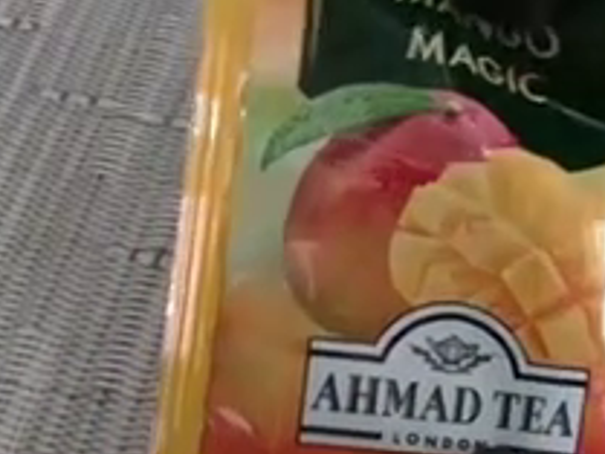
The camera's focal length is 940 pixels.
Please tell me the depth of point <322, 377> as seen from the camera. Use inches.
Its depth is about 4.2 in.
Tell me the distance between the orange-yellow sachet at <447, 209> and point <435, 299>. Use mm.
The distance is about 10 mm.
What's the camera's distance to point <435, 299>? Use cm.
It's roughly 10.6 cm from the lens.
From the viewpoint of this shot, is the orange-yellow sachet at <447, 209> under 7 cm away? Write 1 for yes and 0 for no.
0
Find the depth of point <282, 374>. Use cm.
Close to 10.8 cm.
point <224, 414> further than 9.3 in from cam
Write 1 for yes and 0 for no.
0
